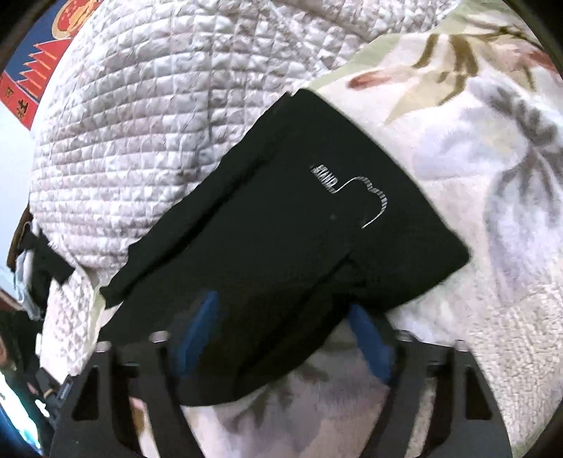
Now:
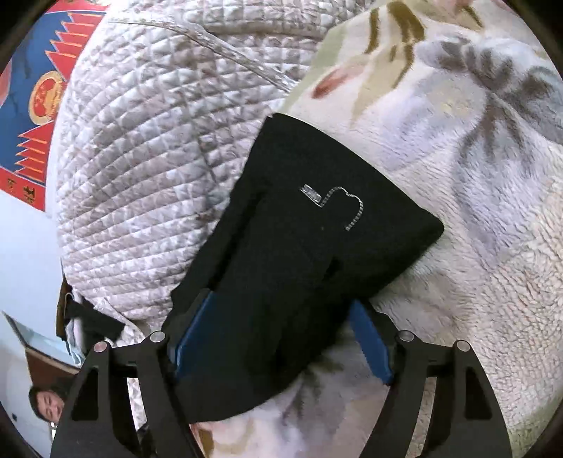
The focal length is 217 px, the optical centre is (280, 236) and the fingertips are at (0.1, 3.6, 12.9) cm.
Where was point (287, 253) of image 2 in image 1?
[288, 230]
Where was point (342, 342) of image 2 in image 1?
[332, 349]
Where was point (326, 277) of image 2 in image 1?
[331, 272]
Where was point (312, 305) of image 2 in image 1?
[312, 300]
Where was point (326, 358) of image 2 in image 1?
[308, 364]
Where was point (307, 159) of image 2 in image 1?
[328, 141]
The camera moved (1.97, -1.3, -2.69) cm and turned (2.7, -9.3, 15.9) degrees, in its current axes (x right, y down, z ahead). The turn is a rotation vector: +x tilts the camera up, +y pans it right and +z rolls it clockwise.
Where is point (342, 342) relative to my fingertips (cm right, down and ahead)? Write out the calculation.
In image 1: (332, 349)
Lens distortion: significant, but it mostly cancels in the depth
Without the rotation = (332, 349) rotated by (-2.7, 9.3, -15.9) degrees = (407, 345)
Shift in x = 407 - 342 = 65 px
Pixels from centre = 407 - 280 = 127 px
Depth = (focal length * move right - pixels from centre * move ahead) / shift = (217 * 1.97 - 127 * (-2.69)) / 65 = (427.49 - (-341.63)) / 65 = 769.12 / 65 = 11.8 cm
Right of the camera ~ 3.8 cm
Down from the camera ~ 6.5 cm
From the fingertips = (right, down, depth) - fingertips = (3.8, 6.5, 11.8) - (0.1, 3.6, 12.9) = (3.7, 2.9, -1.1) cm
Between the fingers? no
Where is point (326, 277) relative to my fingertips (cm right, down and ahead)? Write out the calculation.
In image 1: (331, 272)
Lens distortion: small
Without the rotation = (331, 272) rotated by (-2.7, 9.3, -15.9) degrees = (380, 263)
Shift in x = 380 - 326 = 54 px
Pixels from centre = 380 - 280 = 100 px
Depth = (focal length * move right - pixels from centre * move ahead) / shift = (217 * 1.97 - 100 * (-2.69)) / 54 = (427.49 - (-269)) / 54 = 696.49 / 54 = 12.9 cm
Right of the camera = (x - centre x) * depth / focal length = (326 - 280) * 12.9 / 217 = 2.7 cm
Down from the camera = (y - centre y) * depth / focal length = (277 - 236) * 12.9 / 217 = 2.4 cm
From the fingertips = (right, down, depth) - fingertips = (2.7, 2.4, 12.9) - (0.1, 3.6, 12.9) = (2.6, -1.2, 0.0) cm
Between the fingers? maybe
